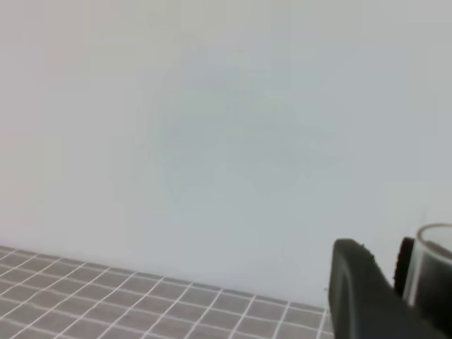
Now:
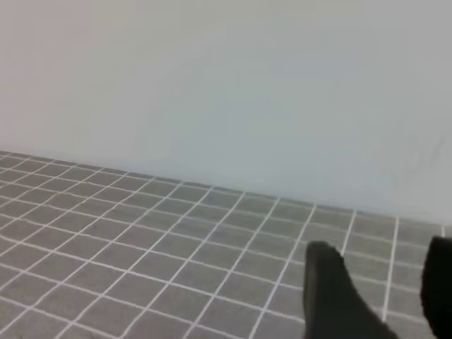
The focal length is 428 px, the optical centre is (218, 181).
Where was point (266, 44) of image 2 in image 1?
[241, 157]
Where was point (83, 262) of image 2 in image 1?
out of view
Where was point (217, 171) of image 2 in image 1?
[197, 268]
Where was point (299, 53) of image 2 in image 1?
[270, 166]
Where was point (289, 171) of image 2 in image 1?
[264, 270]
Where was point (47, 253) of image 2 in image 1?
out of view
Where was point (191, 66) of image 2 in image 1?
[174, 173]
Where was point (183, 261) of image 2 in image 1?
out of view
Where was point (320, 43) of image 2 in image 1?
[288, 159]
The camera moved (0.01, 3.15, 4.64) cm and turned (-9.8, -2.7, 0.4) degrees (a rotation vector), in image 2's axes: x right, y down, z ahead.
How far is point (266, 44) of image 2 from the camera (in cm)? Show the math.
In image 1: (241, 157)
Lens distortion: small
With the camera's turn undone = (241, 157) rotated by (9.8, 2.7, -0.4) degrees = (262, 82)
Shift in y = 82 - 44 = 38 px
Pixels from centre = 82 - 181 = -99 px
Depth = (focal length * move down - pixels from centre * move ahead) / shift = (428 * 3.15 - (-99) * 4.64) / 38 = (1348.2 - (-459.36)) / 38 = 1807.56 / 38 = 47.6 cm
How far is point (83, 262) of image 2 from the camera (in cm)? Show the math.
In image 1: out of view, so can't triangulate
Estimated depth ~ 42.9 cm
